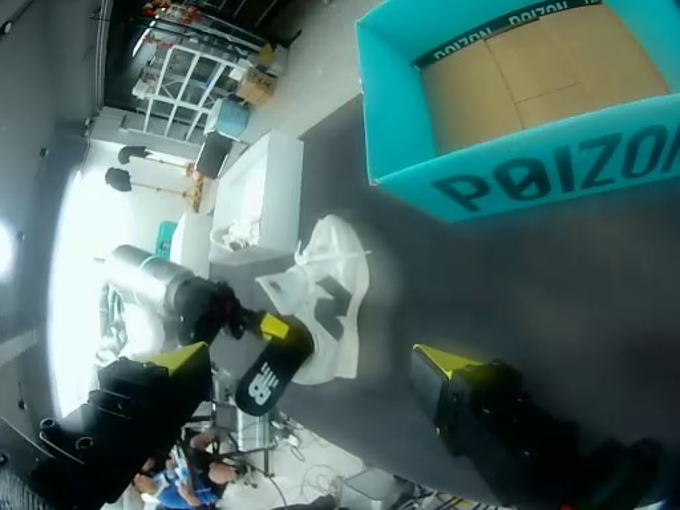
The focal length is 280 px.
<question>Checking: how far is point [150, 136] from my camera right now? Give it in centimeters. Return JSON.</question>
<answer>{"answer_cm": 375.8}</answer>
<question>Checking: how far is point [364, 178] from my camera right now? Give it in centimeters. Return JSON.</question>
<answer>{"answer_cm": 49.3}</answer>
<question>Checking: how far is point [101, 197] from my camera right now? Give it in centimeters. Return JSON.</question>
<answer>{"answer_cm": 322.1}</answer>
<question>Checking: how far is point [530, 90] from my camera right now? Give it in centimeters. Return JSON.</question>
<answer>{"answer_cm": 25.6}</answer>
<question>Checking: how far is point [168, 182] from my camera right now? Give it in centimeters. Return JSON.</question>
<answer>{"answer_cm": 398.1}</answer>
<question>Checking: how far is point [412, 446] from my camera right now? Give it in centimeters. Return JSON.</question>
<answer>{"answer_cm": 33.4}</answer>
